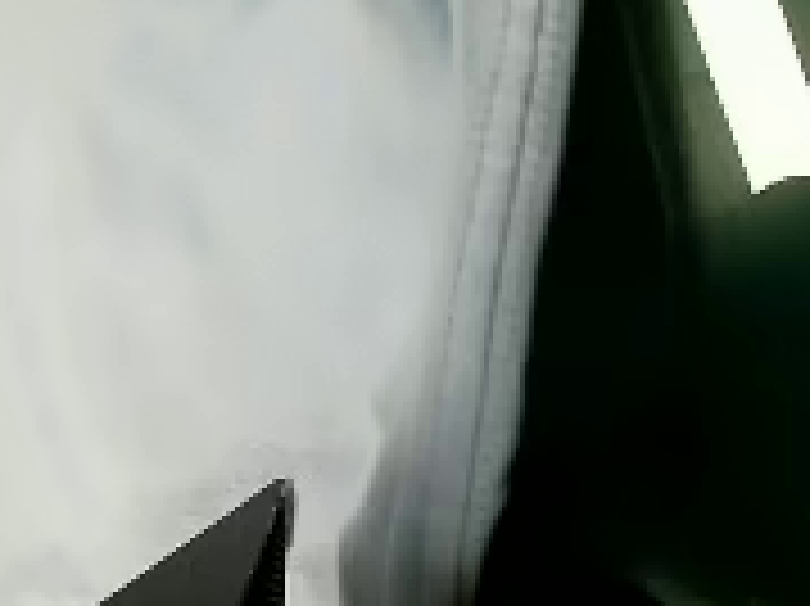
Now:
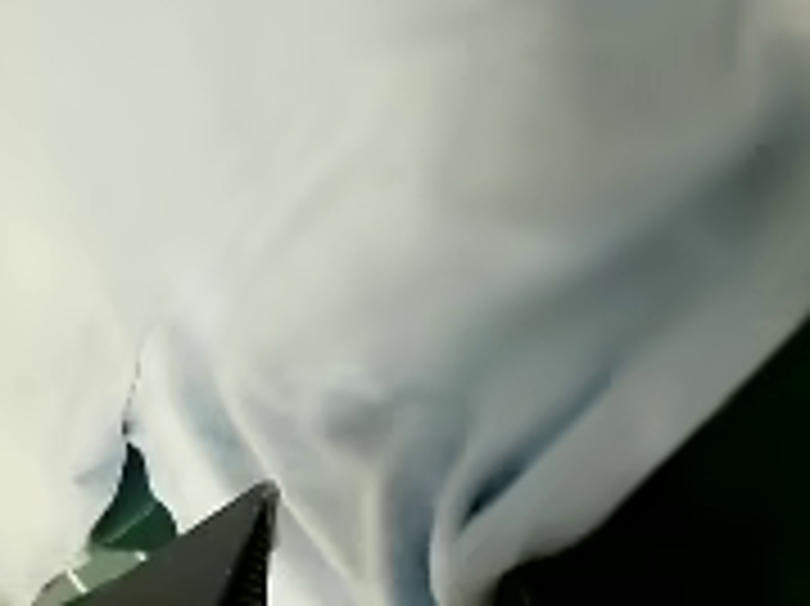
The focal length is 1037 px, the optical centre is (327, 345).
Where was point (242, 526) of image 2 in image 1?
on the gripper
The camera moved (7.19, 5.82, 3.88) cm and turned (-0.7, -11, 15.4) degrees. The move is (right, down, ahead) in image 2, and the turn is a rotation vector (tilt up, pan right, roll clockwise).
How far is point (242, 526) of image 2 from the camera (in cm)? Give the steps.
Same point in image 1: it moves with the camera, so can't triangulate
Depth by eye ≈ 14.5 cm
